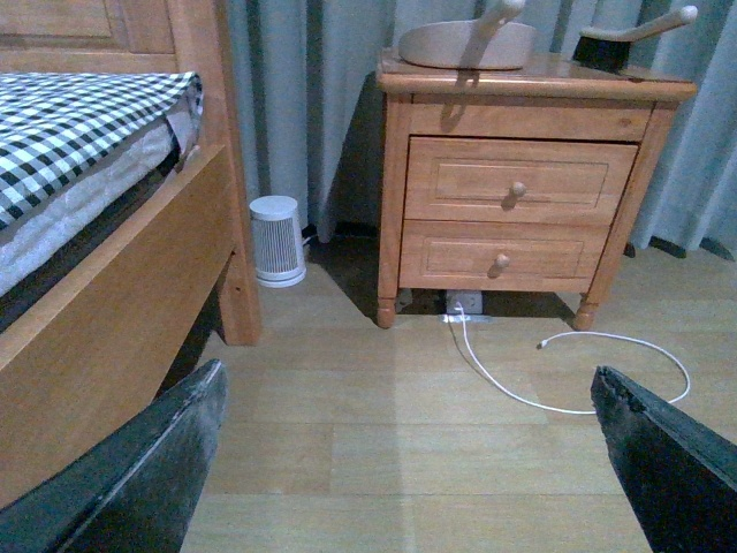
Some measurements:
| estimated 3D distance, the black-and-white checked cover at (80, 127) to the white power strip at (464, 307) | 32 in |
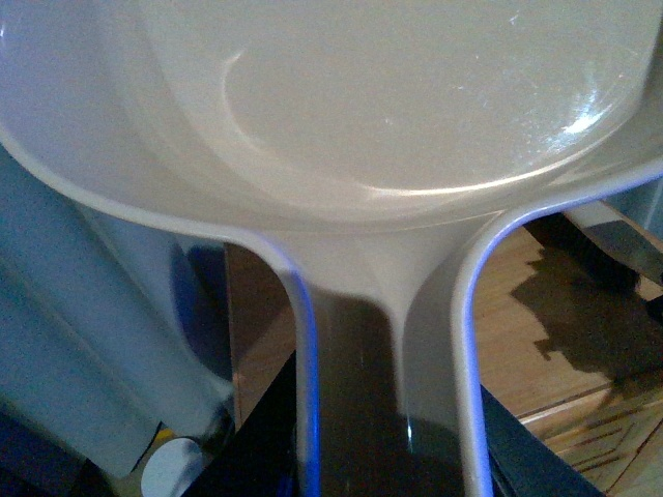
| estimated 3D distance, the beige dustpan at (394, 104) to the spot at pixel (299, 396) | 5 in |
